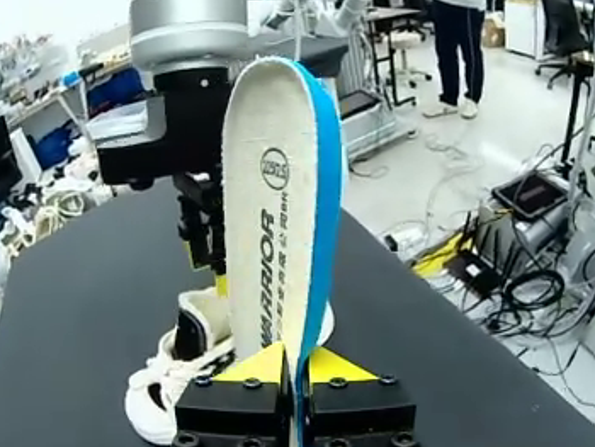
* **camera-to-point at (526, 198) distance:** 1.04 m
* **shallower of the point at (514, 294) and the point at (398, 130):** the point at (514, 294)
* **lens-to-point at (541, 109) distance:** 2.23 m
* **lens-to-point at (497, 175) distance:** 1.76 m
